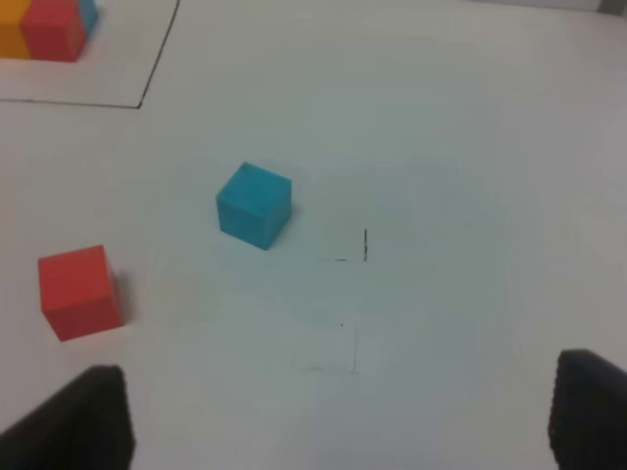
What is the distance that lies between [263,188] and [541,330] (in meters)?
0.217

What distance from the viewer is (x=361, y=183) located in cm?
48.6

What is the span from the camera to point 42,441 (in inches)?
3.40

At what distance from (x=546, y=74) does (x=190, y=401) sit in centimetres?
46.0

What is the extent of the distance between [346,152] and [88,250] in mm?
229

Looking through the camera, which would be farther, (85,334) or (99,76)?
(99,76)

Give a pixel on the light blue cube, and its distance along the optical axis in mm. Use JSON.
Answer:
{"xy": [254, 205], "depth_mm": 416}

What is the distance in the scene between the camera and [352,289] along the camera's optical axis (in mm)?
421

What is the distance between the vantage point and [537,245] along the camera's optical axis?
45.3 cm

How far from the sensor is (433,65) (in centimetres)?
59.2

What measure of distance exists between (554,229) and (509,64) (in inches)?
8.45

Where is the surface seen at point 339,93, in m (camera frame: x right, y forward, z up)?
(0.027, 0.558, 0.137)

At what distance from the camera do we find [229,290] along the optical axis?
41.6 cm

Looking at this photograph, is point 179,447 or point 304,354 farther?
point 304,354

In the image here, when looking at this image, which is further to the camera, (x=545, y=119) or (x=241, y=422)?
(x=545, y=119)

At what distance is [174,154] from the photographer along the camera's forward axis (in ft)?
1.636

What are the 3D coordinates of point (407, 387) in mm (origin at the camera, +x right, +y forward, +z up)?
(61, 376, -94)

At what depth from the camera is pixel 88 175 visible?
0.480 m
